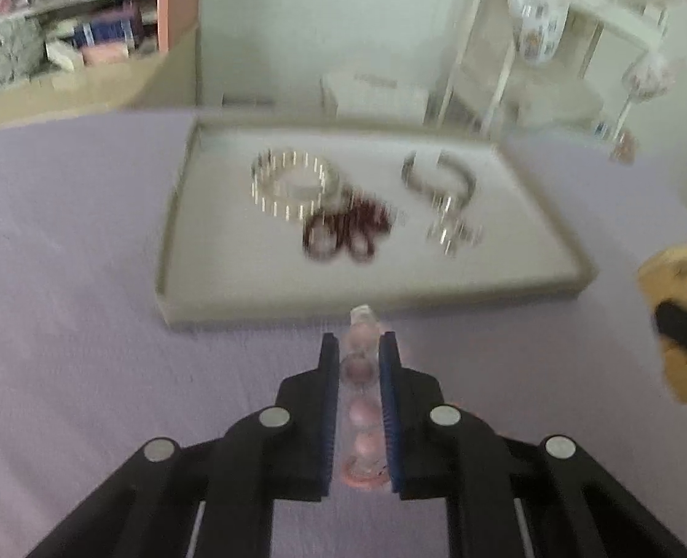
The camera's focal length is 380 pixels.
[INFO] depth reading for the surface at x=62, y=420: 0.144 m
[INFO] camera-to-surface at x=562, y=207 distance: 0.332 m
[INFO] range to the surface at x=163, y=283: 0.186 m
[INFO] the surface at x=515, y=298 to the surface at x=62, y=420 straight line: 0.282 m
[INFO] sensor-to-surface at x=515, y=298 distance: 0.236 m
